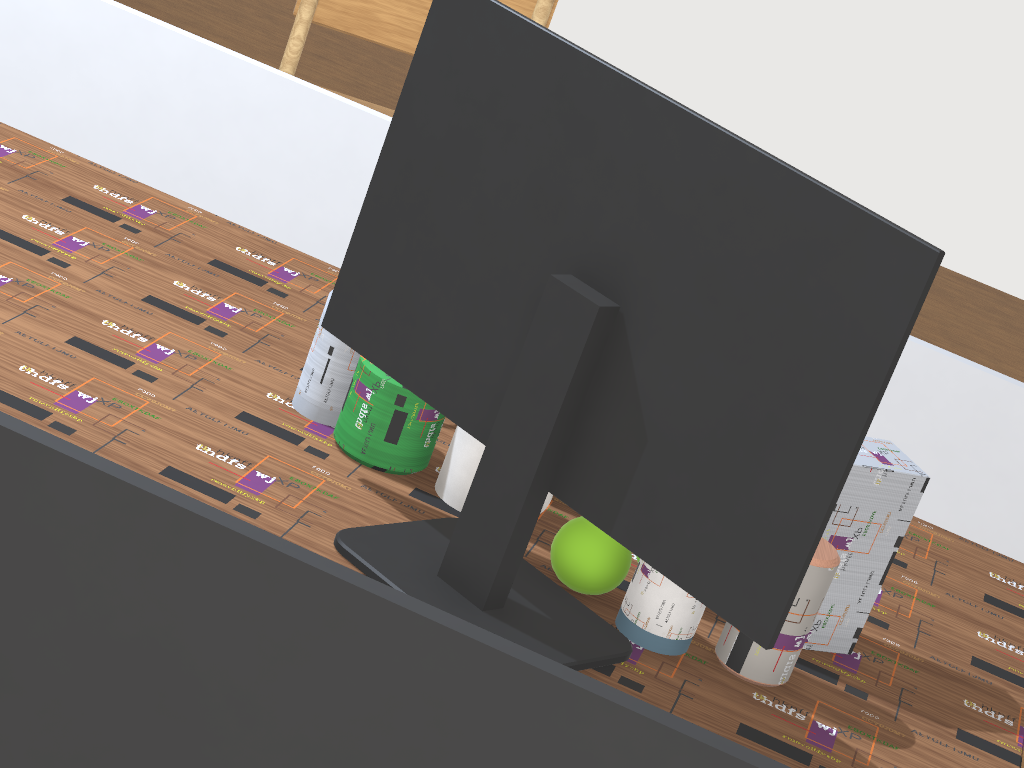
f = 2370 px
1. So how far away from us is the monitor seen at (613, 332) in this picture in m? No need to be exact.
Approx. 1.8 metres
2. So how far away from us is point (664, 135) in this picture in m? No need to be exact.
Approx. 1.8 metres
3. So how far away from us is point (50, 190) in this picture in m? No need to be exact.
Approx. 2.5 metres
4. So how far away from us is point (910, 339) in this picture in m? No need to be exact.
Approx. 2.5 metres
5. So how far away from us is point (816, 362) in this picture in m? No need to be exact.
Approx. 1.7 metres
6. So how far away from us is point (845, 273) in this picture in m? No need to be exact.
Approx. 1.7 metres
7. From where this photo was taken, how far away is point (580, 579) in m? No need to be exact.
Approx. 2.0 metres
